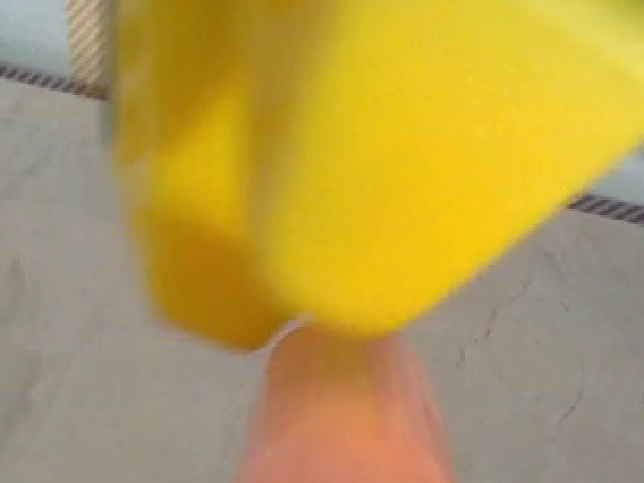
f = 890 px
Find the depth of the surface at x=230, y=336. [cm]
Roughly 10.6 cm
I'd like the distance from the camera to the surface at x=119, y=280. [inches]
Roughly 21.4 in
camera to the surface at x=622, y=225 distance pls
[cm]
Roughly 65.0 cm
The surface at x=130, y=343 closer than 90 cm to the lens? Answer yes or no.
Yes
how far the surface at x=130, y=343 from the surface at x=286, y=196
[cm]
Roughly 43.7 cm
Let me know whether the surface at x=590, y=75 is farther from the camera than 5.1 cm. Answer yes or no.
Yes
